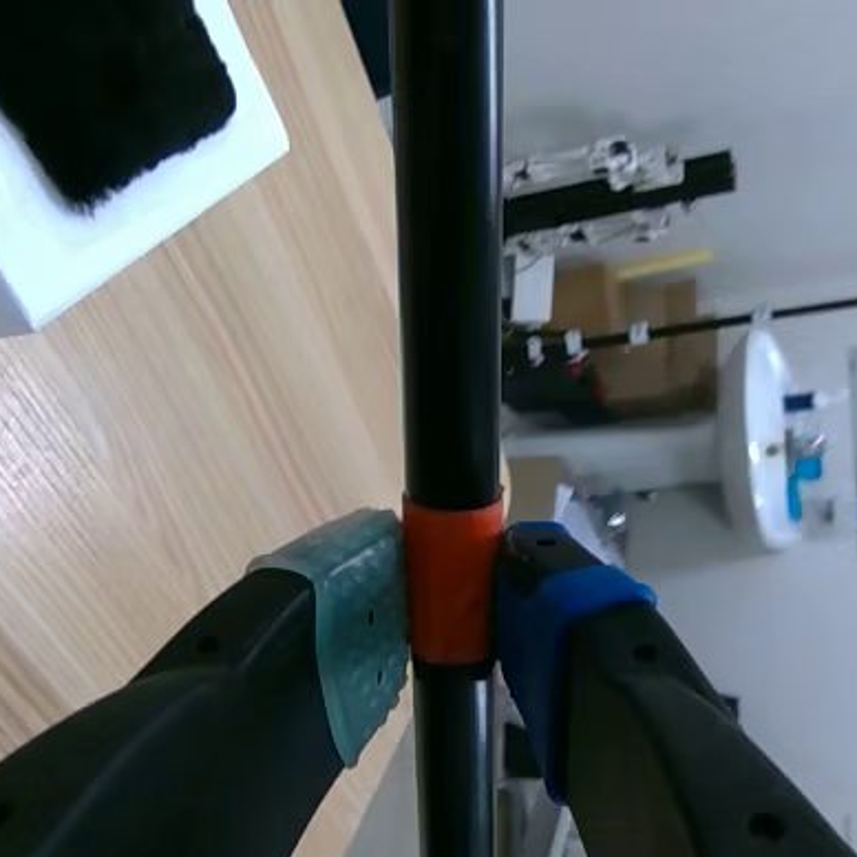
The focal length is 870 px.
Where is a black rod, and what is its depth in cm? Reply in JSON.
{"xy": [449, 266], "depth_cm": 9.4}
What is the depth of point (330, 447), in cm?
49.3
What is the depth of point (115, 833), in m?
0.062
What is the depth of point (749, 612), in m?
2.302
